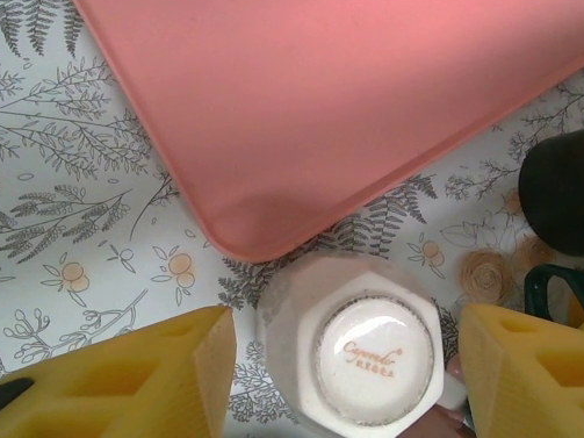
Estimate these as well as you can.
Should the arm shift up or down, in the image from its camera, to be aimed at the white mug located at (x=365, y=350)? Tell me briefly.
Nudge it down.
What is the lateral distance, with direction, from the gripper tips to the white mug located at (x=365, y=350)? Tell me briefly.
8 millimeters to the right, approximately.
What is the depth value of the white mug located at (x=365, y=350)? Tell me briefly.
Maybe 167 millimeters.
